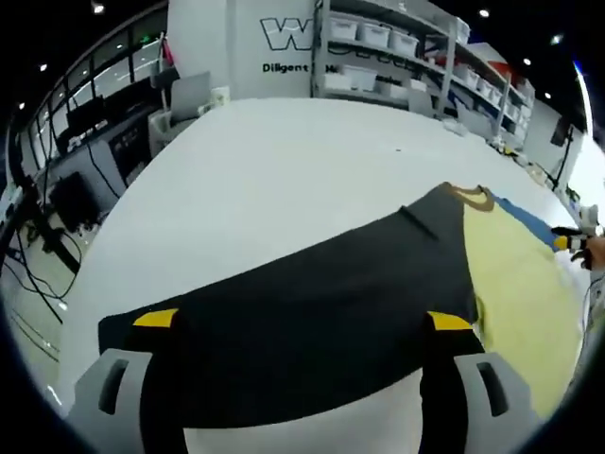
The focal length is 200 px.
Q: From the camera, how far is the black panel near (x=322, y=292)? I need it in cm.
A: 13.7
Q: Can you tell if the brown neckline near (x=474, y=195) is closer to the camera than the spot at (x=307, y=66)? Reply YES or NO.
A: YES
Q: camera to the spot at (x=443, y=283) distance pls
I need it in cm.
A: 14.0
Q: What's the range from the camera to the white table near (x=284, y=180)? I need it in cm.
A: 24.3
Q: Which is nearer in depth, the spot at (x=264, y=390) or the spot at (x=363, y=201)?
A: spot at (x=264, y=390)
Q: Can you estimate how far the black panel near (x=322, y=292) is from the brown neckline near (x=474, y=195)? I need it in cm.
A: 32.1
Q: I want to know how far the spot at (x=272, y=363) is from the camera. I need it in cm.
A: 9.3
